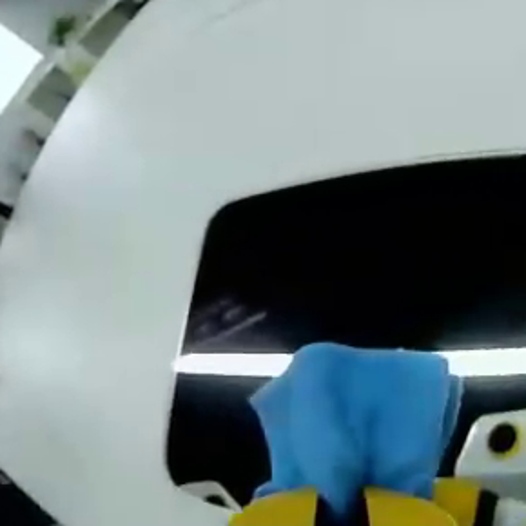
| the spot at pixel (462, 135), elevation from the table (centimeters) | 0.0 |
